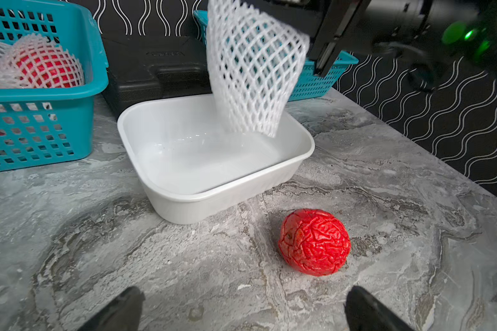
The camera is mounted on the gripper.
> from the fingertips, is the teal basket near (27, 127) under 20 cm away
No
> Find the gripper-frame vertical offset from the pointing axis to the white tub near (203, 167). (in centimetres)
Down 3.6 cm
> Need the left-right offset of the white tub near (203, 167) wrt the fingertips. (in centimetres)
Left 6.2 cm
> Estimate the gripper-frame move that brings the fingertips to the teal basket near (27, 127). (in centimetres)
Left 21.1 cm, up 3.8 cm and forward 14.2 cm
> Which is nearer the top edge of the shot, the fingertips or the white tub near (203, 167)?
The white tub near (203, 167)
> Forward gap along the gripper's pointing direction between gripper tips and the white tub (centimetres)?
Around 22.2 cm
